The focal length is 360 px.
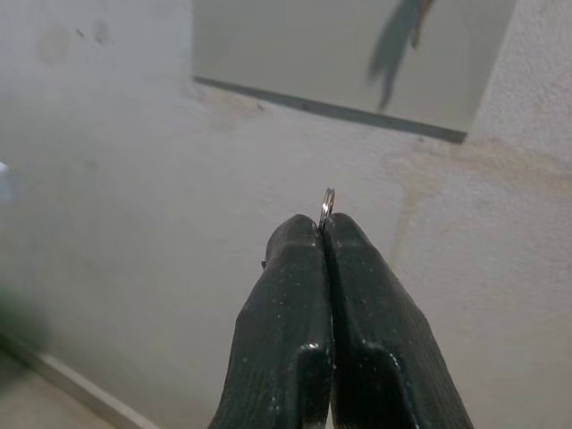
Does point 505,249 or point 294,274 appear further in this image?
point 505,249

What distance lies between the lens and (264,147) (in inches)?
15.86

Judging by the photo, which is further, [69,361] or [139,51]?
[69,361]

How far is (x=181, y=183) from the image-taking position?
472 mm

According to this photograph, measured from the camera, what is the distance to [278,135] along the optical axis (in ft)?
1.283

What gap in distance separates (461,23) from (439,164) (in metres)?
0.116

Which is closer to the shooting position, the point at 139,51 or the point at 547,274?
the point at 547,274

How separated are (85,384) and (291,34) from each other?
0.866 m

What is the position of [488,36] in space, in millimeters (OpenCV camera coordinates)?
(160, -138, 285)

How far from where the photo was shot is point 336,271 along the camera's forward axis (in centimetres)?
7.0

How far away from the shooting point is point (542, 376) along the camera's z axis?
0.360m

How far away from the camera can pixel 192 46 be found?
401mm

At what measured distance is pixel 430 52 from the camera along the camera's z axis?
304 mm

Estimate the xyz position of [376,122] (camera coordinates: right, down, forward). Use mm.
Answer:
(86, -83, 343)

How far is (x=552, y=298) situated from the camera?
33.2 centimetres

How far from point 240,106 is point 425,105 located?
0.192 m

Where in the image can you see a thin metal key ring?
(326, 206)

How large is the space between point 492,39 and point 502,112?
0.189 ft
